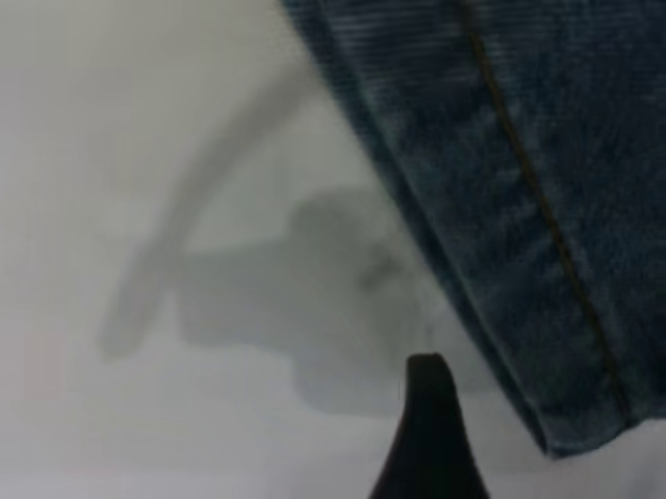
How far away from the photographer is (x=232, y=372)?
0.144 meters

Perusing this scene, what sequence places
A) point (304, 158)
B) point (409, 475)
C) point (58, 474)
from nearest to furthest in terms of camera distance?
point (409, 475)
point (304, 158)
point (58, 474)

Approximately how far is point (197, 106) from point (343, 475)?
3.77 inches

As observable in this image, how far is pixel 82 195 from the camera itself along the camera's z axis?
12.5 cm

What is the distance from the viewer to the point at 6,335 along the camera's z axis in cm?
14.2

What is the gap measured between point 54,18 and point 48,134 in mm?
21

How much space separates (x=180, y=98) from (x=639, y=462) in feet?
0.430

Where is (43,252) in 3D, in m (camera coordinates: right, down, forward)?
(-0.061, -0.001, 0.132)

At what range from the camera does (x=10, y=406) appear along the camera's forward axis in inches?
6.01

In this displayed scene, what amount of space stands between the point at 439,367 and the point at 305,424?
1.80 inches

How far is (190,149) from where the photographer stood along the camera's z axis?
0.384ft

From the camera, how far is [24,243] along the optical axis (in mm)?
130

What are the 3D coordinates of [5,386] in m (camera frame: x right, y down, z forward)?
(-0.078, 0.030, 0.149)

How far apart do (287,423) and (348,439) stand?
1.5 centimetres

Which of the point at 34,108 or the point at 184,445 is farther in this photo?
the point at 184,445

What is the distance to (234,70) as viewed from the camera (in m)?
0.109

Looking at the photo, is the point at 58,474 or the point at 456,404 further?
the point at 58,474

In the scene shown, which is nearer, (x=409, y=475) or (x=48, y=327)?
(x=409, y=475)

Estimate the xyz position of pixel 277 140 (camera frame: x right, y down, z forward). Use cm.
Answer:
(-1.1, -2.1, 11.6)

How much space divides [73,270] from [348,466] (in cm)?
7.8

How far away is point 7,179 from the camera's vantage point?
12.1 centimetres

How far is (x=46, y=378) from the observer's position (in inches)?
5.87

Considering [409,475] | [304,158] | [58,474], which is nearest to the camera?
[409,475]
